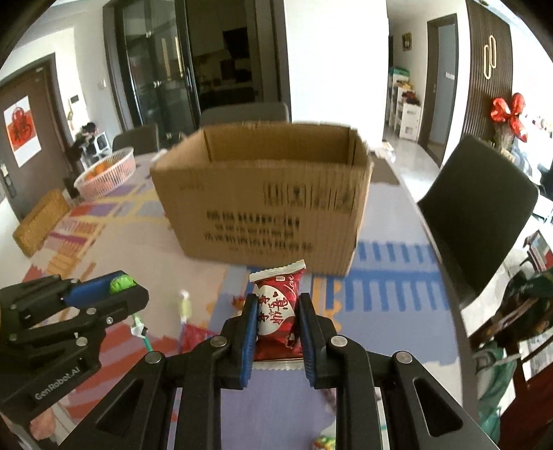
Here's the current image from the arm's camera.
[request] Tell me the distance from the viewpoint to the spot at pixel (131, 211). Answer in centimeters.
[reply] Around 43.7 cm.
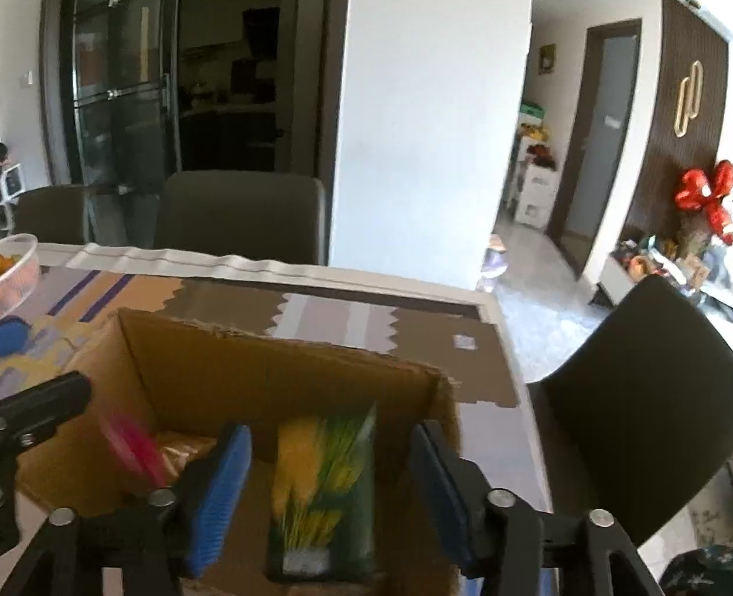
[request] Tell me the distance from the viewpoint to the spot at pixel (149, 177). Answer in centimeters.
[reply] Around 144.1 cm.
